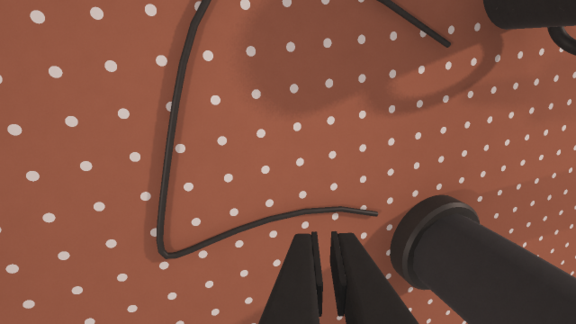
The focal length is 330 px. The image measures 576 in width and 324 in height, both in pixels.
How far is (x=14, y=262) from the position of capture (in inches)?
7.71

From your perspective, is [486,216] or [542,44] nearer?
[542,44]

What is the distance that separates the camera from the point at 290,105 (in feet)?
0.748

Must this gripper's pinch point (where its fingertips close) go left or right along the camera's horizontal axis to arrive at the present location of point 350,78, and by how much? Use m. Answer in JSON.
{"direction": "right", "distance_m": 0.033}

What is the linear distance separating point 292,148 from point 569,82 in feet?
0.955

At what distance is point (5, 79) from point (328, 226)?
224 millimetres

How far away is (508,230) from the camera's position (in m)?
0.363

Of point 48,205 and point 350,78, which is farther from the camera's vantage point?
point 350,78

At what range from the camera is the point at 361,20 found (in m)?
0.228

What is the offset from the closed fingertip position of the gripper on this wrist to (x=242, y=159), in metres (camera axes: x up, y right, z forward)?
(0.029, -0.043, 0.118)

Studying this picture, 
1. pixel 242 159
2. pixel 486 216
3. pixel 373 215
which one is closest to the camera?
pixel 242 159

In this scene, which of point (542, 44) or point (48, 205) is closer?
point (48, 205)

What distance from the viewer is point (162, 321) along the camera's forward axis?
0.243m

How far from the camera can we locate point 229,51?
0.667ft

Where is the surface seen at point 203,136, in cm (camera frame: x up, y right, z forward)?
(1.6, -5.4, 21.3)

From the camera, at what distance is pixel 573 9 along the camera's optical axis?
212 millimetres

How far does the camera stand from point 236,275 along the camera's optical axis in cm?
25.4

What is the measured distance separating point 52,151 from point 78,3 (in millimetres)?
81

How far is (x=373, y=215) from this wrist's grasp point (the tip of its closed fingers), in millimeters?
182

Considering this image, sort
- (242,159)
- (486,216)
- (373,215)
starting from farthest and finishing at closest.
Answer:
(486,216), (373,215), (242,159)

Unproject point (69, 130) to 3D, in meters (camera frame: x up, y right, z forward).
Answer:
(0.018, -0.121, 0.186)

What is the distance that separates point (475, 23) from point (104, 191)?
0.966 ft

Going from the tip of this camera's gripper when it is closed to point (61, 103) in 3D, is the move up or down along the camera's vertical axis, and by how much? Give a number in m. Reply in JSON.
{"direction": "up", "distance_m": 0.059}

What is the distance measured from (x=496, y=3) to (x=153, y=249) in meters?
0.306

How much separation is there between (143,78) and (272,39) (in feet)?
0.265

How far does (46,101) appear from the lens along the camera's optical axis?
17.8 centimetres

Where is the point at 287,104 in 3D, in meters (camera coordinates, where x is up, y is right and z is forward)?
(0.039, 0.000, 0.227)
